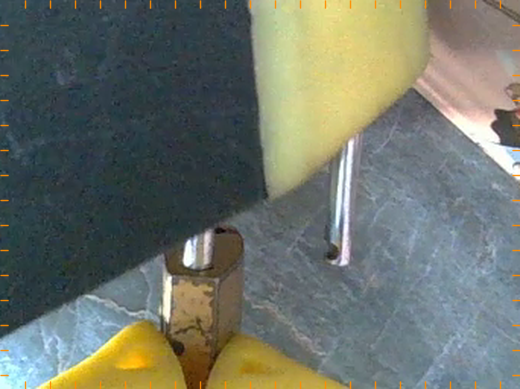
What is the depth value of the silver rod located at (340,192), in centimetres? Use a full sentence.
The depth at the silver rod located at (340,192) is 10.3 centimetres.
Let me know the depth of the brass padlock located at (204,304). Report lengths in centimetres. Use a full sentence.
The image puts the brass padlock located at (204,304) at a depth of 8.8 centimetres.
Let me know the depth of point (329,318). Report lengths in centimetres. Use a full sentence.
Relative to the camera, point (329,318) sits at a depth of 13.0 centimetres.
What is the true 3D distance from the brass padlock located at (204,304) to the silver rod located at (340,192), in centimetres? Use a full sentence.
A straight line from the brass padlock located at (204,304) to the silver rod located at (340,192) would be 3.1 centimetres long.
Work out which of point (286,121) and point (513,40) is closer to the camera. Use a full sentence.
Of point (286,121) and point (513,40), the camera is closer to point (286,121).
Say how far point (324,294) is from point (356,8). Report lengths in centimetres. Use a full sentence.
Point (324,294) and point (356,8) are 8.0 centimetres apart.
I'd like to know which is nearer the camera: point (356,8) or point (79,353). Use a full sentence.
From the camera's viewpoint, the closer of point (356,8) and point (79,353) is point (356,8).
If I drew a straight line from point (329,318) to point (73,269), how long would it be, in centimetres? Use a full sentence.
The straight-line distance between point (329,318) and point (73,269) is 9.1 centimetres.
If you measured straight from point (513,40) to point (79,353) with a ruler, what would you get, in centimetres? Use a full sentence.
The Euclidean distance from point (513,40) to point (79,353) measures 10.7 centimetres.
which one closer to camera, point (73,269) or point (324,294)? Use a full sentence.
Comparing how far point (73,269) and point (324,294) are from the camera, the nearer is point (73,269).
